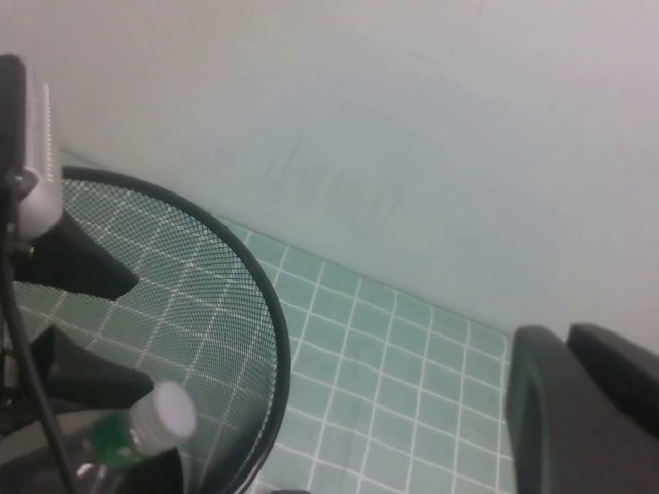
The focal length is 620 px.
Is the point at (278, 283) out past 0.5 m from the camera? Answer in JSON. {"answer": true}
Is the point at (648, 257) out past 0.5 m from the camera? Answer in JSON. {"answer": true}
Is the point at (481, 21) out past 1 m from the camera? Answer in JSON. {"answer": false}
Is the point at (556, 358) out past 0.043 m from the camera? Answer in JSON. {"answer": true}
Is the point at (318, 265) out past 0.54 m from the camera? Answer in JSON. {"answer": true}
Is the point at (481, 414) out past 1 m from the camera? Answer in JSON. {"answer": false}
